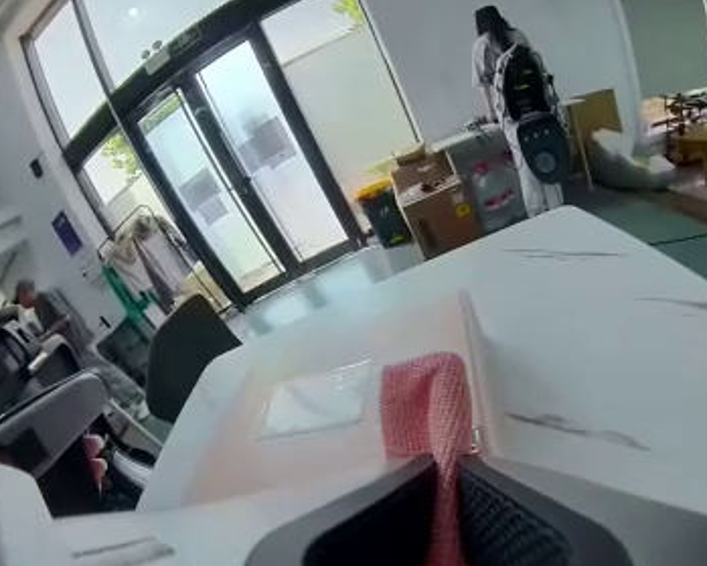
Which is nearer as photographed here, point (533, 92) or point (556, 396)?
point (556, 396)

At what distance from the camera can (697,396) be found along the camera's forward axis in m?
0.099

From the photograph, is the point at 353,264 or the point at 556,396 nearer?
the point at 556,396

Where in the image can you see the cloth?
[428, 396]

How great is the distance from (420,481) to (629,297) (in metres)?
0.236

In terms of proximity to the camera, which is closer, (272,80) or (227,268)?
(272,80)

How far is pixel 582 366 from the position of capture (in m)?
0.172

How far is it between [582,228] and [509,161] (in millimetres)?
2013

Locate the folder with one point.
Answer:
(246, 457)

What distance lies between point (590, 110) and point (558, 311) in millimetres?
3050

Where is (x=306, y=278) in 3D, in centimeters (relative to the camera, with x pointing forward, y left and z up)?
(326.7, 47.8, 4.3)

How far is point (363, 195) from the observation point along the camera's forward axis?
8.783 ft

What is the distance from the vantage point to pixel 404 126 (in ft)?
8.667

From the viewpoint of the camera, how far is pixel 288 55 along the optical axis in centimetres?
249.0

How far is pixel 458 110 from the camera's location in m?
2.286

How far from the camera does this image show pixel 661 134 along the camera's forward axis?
6.246ft

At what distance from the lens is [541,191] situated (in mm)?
1730

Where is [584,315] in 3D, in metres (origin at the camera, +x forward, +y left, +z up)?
(0.206, -0.189, -0.025)

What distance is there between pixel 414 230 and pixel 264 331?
1.574 m
